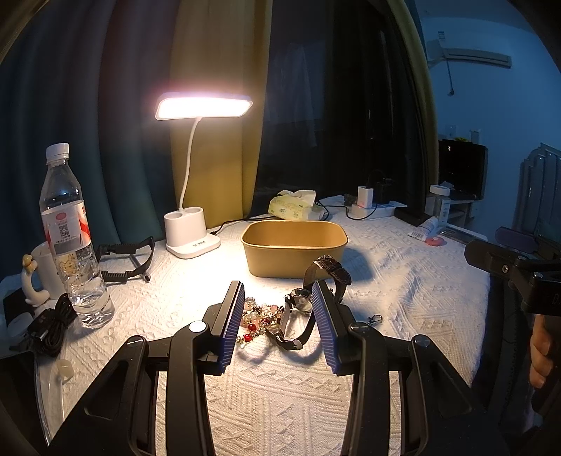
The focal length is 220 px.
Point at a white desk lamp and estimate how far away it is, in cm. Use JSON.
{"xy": [188, 239], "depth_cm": 41.7}
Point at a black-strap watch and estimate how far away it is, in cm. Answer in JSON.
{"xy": [298, 298], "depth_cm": 23.5}
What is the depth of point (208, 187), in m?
0.490
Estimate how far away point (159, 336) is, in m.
0.196
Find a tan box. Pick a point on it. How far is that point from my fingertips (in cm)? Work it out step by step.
Where the fingertips would meet: pixel (277, 285), depth ≈ 13.1 cm
Tan box: pixel (281, 249), depth ≈ 29.8 cm
Forward = object depth − fingertip depth = 29.8 − 13.1 = 16.7 cm
Right of the fingertips ≈ 0.5 cm
Down from the fingertips ≈ -0.7 cm
Total distance = √(forward² + right² + down²) = √(16.7² + 0.5² + (-0.7)²) = 16.7 cm
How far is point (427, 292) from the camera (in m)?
0.259
